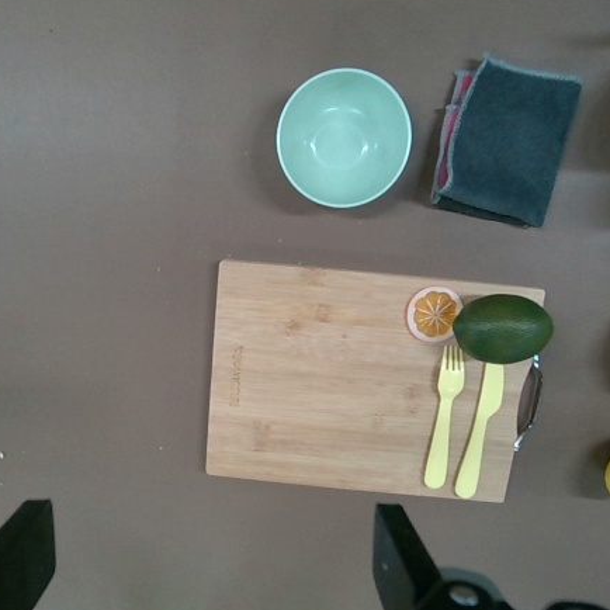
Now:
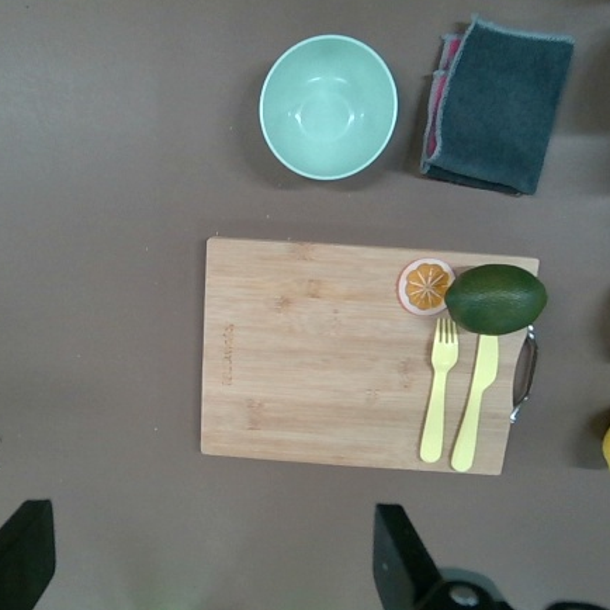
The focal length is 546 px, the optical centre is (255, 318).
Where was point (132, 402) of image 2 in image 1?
[139, 421]
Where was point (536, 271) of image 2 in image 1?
[542, 302]
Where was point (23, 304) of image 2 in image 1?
[33, 320]
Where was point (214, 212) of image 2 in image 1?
[227, 235]
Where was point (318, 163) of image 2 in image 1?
[331, 191]
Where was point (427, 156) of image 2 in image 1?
[439, 187]
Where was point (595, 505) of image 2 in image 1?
[596, 535]
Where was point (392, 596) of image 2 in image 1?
on the gripper
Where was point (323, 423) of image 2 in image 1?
[329, 447]
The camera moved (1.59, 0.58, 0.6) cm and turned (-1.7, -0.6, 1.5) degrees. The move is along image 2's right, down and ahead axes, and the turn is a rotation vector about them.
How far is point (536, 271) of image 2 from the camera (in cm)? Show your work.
Same point in image 1: (542, 302)
Lens distortion: small
Without the rotation = (542, 302) rotated by (1.7, 0.6, -1.5) degrees = (549, 278)
Shift in x = 549 - 536 = 13 px
Pixels from centre = 549 - 255 = 294 px
Depth = (focal length · move right - pixels from centre · move ahead) / shift = (546 · 1.59 - 294 · 0.6) / 13 = (868.14 - 176.4) / 13 = 691.74 / 13 = 53.2 cm
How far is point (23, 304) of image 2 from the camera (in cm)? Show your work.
Same point in image 1: (33, 320)
Lens distortion: small
Without the rotation = (33, 320) rotated by (1.7, 0.6, -1.5) degrees = (40, 310)
Shift in x = 40 - 23 = 17 px
Pixels from centre = 40 - 255 = -215 px
Depth = (focal length · move right - pixels from centre · move ahead) / shift = (546 · 1.59 - (-215) · 0.6) / 17 = (868.14 - (-129)) / 17 = 997.14 / 17 = 58.7 cm
